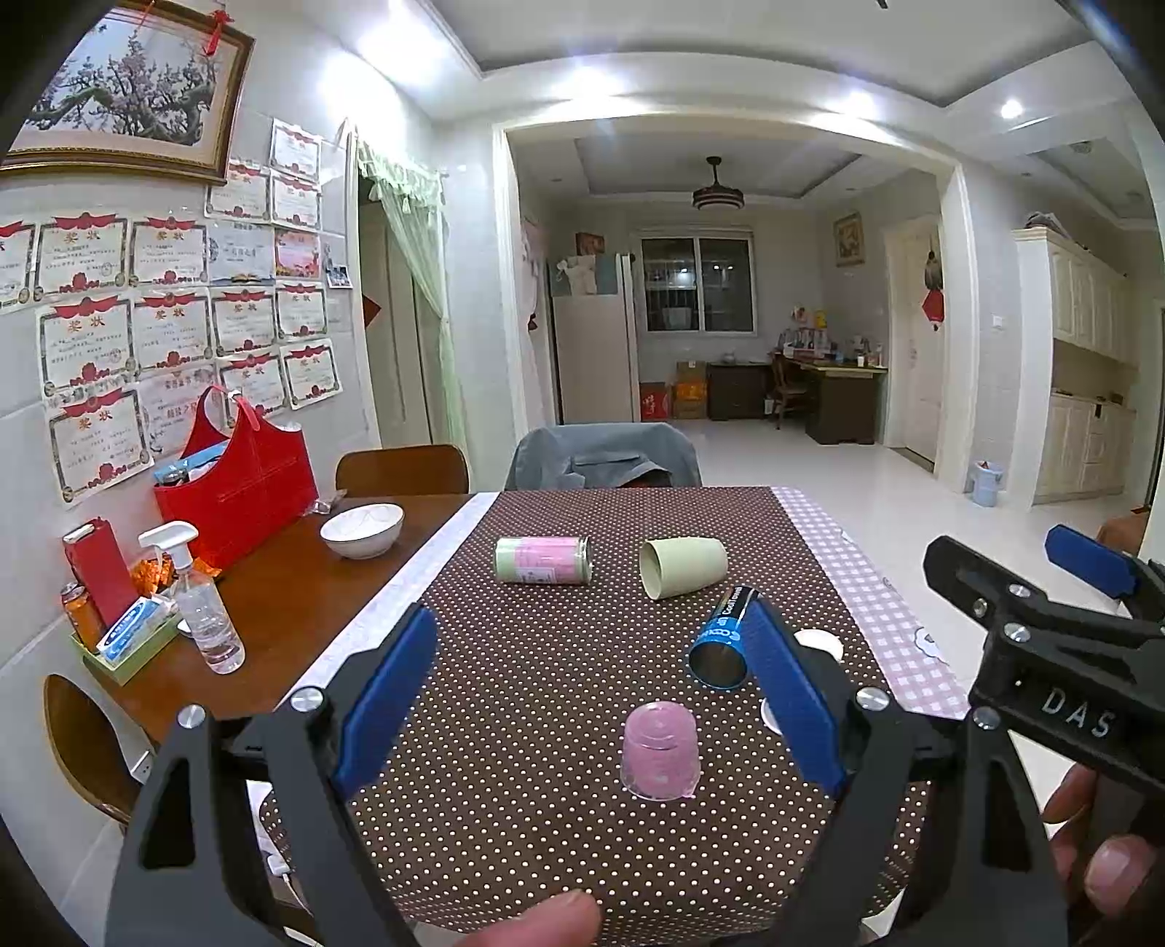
Tap the pink cup at (661, 744) on its left side, camera view. Does the pink cup at (661, 744) end up farther or closer, relative to the spray bottle at (208, 603)?
farther

Turning the picture a quarter turn counterclockwise, is the pink cup at (661, 744) then below or above the spray bottle at (208, 603)?
above

